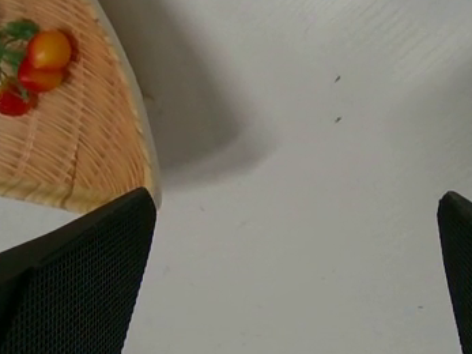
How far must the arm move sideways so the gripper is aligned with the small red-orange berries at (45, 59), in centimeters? left: 16 cm
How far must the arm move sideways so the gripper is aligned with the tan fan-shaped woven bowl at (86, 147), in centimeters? left: 15 cm
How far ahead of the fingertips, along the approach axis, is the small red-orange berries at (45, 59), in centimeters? 15 cm
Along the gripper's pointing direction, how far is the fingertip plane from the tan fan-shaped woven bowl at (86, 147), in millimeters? 134 mm
